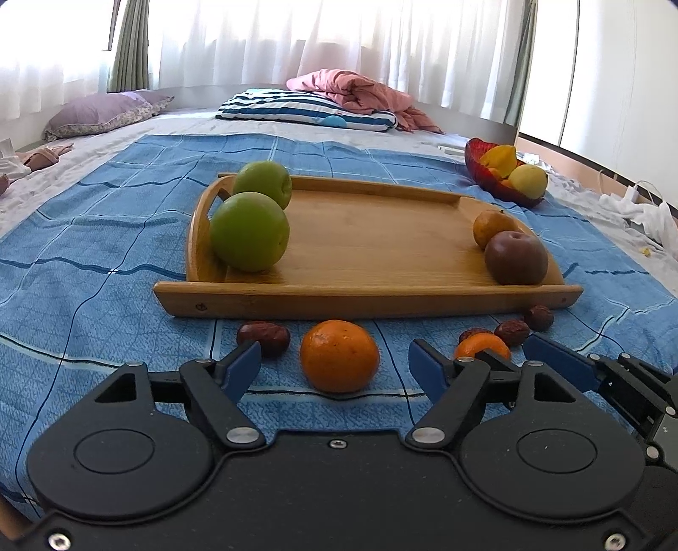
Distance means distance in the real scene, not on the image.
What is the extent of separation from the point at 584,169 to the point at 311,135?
1.245 m

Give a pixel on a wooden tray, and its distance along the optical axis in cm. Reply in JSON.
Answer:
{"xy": [369, 293], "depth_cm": 20.5}

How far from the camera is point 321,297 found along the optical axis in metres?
0.199

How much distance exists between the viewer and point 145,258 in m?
0.236

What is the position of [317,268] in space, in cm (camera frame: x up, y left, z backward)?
(-0.1, 1.6, -25.6)

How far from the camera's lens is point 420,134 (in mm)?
1305

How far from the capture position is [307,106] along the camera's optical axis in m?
1.083

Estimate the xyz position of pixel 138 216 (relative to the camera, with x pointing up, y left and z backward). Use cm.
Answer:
(5.7, 22.2, -30.0)

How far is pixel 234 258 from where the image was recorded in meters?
0.214

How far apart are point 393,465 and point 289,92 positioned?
138.1 cm

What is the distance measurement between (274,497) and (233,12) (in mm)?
1866

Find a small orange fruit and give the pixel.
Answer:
[494, 227]

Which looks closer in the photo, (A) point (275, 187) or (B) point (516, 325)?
(B) point (516, 325)

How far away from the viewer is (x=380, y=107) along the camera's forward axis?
44.96 inches

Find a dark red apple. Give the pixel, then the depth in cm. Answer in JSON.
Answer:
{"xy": [515, 257], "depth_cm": 25.2}

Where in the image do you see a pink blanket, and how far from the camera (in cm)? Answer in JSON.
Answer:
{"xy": [356, 91], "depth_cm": 109.1}

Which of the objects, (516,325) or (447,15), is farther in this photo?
(447,15)

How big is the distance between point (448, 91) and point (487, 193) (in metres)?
1.374

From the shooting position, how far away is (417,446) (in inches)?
2.23

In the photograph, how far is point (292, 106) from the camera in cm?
107.2
